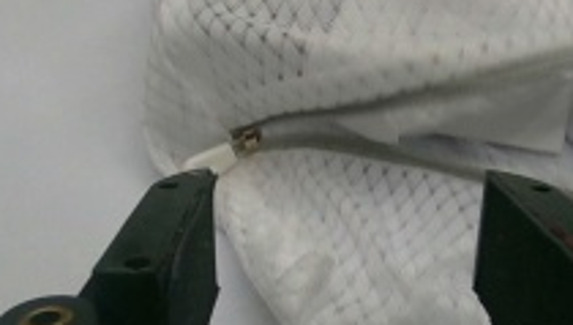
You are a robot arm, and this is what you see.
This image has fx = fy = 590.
how about the spot at (549,50), is it farther than 0.2 m from the camera -> No.
depth from camera for the spot at (462,290)
Use meters. No need to be exact. Leave out the unit. -> 0.16
Give me the difference in range between the spot at (45,107) and the spot at (511,238), the first being farther. Use meters. No need to be exact. Leave out the unit. -> 0.14
